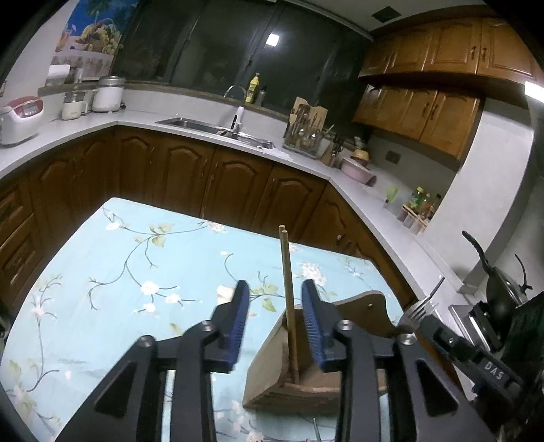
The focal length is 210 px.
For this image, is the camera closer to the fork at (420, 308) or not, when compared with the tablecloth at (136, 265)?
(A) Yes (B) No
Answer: (A) Yes
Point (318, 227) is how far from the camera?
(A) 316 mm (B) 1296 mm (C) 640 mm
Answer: (B) 1296 mm
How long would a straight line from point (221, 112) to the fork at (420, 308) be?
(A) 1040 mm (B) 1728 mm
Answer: (B) 1728 mm
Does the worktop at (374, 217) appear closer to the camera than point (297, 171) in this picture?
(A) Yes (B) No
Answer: (A) Yes
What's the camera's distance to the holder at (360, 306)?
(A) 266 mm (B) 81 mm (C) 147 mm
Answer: (C) 147 mm
